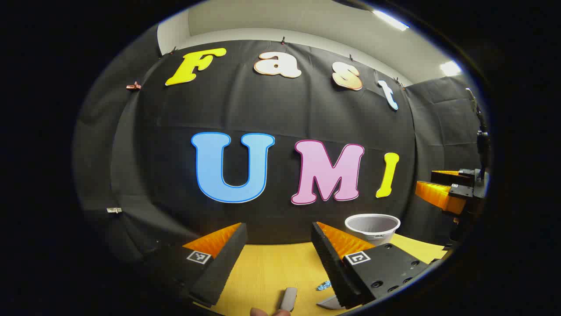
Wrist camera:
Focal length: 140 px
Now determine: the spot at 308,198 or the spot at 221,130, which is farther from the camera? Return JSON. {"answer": "spot at 308,198"}
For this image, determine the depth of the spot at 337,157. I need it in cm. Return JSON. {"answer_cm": 54.9}
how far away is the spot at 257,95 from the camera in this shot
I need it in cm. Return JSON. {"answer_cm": 50.1}
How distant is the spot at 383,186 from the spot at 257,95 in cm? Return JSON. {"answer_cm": 80.3}
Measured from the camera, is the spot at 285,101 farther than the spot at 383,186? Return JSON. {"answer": false}
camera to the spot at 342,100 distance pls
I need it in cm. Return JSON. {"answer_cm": 56.4}
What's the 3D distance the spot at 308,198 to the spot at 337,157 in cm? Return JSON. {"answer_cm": 22.4}
